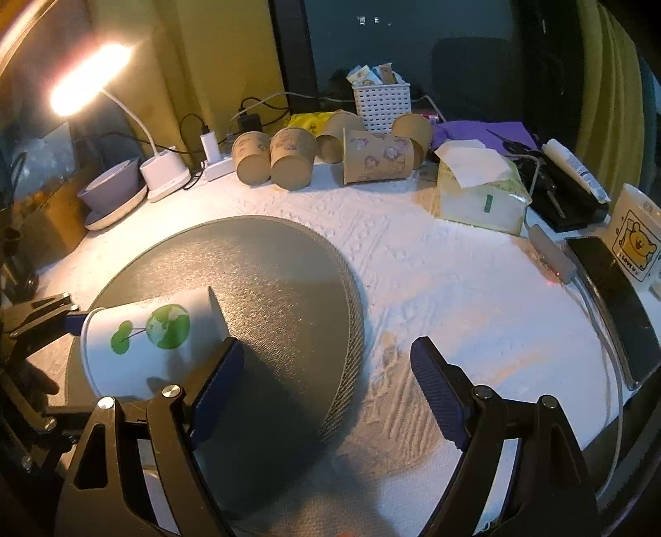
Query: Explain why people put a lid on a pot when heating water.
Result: A lid keeps heat and steam in, so the water boils faster and uses less energy.
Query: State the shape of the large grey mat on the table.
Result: Round, like a disc
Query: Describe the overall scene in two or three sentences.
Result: A table with a white cloth stands by a dark window with yellowish curtains, lit by a small white desk lamp. Several paper cups, a white basket, a tissue pack and a phone are spread around it, and a paper cup with a green print lies on its side near a round mat. Black gripper jaws reach in from the bottom of the view.
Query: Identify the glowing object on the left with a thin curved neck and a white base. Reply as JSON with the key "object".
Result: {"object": "desk lamp"}
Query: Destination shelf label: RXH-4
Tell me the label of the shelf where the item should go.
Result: The item should go to the shelf labelled RXH-4.
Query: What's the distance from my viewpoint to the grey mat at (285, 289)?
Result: 19.1 cm
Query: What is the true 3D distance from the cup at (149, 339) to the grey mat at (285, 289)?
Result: 11.0 cm
